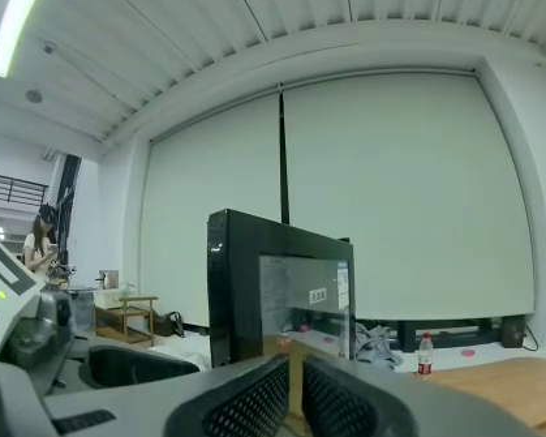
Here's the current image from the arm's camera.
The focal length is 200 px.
Depth to the point at [366, 144], please. (in m) Just the number.
Answer: 1.27
Say the depth of the point at [339, 416]. (in m) Just the number.
Answer: 0.06
In terms of distance to the camera, which is greater: the point at [190, 205] or the point at [372, 170]?
Answer: point at [190, 205]
how far away is the point at [355, 129] from the point at [339, 416]
(in m) Just the number.
Answer: 1.57
